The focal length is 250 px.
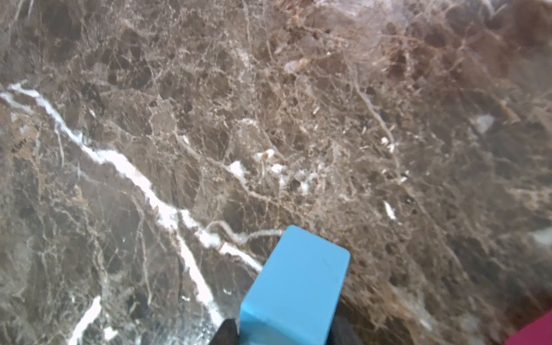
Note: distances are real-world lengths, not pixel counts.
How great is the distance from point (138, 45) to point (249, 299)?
0.145 meters

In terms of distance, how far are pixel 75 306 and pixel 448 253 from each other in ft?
0.564

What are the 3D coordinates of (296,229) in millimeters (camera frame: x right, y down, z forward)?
(9, 22, 102)

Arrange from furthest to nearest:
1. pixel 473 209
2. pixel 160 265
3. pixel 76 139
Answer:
1. pixel 76 139
2. pixel 160 265
3. pixel 473 209

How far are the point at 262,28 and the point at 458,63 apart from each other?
9.2 cm

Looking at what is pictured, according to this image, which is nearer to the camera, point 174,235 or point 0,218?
point 174,235

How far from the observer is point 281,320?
3.03 inches

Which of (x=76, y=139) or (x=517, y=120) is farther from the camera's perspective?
(x=76, y=139)

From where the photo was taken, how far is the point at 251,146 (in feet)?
0.392

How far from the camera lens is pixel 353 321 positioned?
0.306 ft

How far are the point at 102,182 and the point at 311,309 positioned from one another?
4.83 inches

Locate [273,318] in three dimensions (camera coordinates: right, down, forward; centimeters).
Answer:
(-0.1, 4.4, 7.7)

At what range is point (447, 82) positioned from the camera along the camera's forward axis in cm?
10.6

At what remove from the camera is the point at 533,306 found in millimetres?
82

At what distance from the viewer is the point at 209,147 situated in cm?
12.4

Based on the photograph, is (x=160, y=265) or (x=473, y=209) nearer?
(x=473, y=209)

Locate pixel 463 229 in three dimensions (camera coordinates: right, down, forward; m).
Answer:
(0.073, 0.021, 0.092)

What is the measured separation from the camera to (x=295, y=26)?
12.8cm

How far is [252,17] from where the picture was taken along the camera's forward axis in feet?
0.444

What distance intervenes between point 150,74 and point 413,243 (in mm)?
153

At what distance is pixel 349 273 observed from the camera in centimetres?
9.8

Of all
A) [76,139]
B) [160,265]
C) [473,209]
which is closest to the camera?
[473,209]
